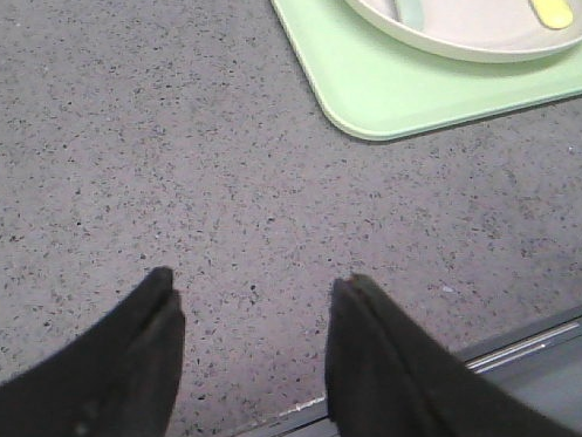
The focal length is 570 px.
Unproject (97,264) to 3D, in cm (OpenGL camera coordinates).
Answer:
(-10.0, -2.4, -29.8)

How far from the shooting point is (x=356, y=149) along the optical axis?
35.1cm

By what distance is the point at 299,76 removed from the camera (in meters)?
0.37

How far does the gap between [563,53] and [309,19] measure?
0.18m

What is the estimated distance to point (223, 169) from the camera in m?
0.33

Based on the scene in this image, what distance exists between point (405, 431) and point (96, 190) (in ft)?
0.88

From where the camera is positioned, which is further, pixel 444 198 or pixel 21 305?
pixel 444 198

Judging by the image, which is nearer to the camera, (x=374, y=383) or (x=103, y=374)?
(x=103, y=374)

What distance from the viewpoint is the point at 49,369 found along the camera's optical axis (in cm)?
7.8

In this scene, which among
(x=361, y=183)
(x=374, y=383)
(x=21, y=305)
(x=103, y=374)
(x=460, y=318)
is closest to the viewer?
(x=103, y=374)

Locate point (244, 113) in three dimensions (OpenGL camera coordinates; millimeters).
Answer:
(-29, 66, -354)

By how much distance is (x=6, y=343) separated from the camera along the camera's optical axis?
27.4cm

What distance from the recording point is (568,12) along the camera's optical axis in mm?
414

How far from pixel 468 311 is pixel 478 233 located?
0.157 feet

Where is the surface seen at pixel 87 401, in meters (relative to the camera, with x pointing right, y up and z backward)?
(-0.025, -0.022, -0.072)

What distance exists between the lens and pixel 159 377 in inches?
3.92

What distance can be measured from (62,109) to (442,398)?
1.049 feet

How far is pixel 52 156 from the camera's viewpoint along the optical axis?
32.4cm

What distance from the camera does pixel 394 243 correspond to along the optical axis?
12.74 inches

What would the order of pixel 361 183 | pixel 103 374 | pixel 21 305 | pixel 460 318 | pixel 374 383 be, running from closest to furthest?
pixel 103 374
pixel 374 383
pixel 21 305
pixel 460 318
pixel 361 183

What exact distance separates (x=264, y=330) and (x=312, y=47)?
197 millimetres

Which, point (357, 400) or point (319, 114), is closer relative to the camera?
point (357, 400)

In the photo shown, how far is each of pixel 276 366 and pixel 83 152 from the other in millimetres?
163
